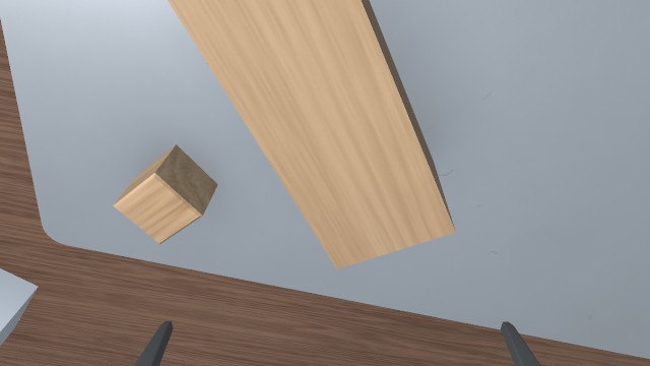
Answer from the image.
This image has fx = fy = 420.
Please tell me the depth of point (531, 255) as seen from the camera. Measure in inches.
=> 9.3
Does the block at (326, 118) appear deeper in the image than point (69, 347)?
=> nope
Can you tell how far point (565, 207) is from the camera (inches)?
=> 8.6
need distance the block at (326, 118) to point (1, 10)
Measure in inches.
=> 6.1
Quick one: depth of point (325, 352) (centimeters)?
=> 29.6
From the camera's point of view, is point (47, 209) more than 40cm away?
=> nope
